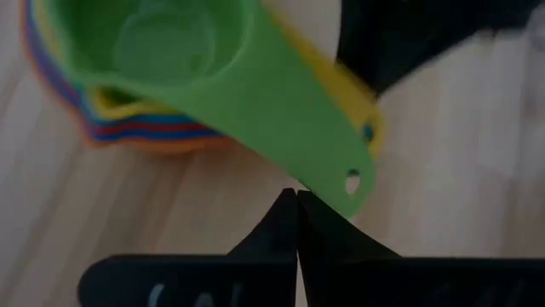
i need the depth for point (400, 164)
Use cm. Around 19.1 cm.
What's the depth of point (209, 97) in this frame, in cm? Around 8.2 cm.
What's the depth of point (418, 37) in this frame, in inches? Around 3.6 in.
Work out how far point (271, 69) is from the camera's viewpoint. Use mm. Around 89 mm.
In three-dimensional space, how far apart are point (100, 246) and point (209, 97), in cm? Around 10.0 cm.
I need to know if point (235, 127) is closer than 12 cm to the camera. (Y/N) Y.
